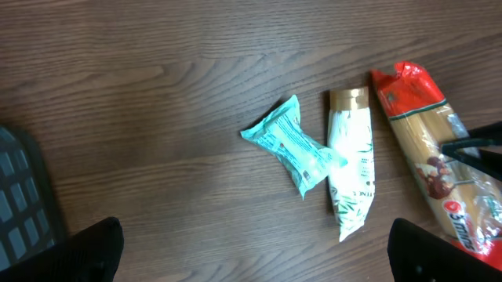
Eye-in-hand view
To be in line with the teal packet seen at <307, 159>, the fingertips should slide 7 cm to the right.
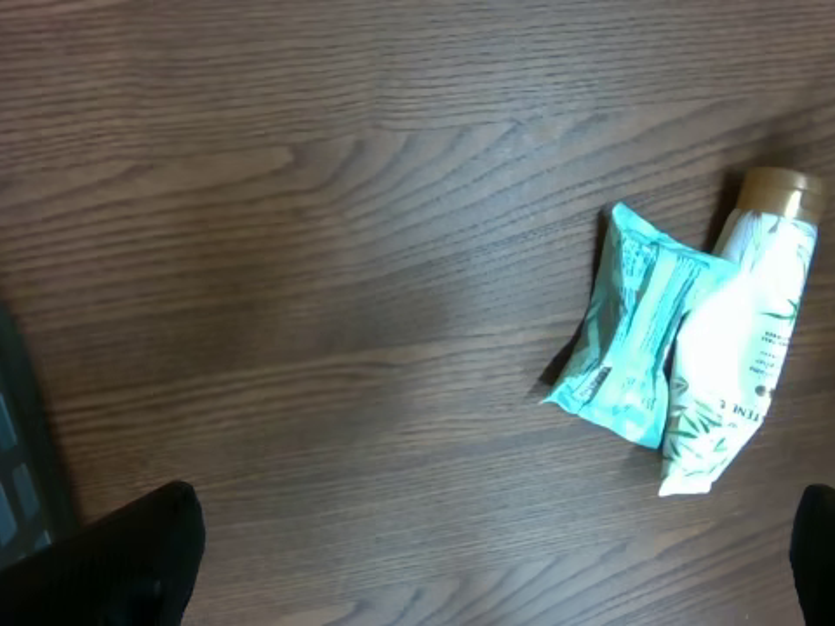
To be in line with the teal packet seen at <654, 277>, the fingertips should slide 9 cm to the right.
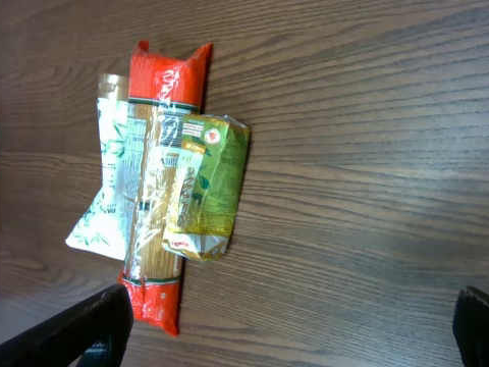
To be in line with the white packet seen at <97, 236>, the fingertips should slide 23 cm to the left.
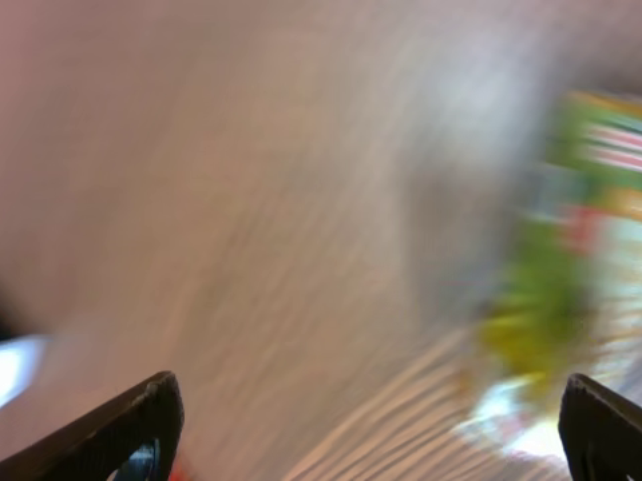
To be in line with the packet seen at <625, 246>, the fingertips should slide 10 cm to the right.
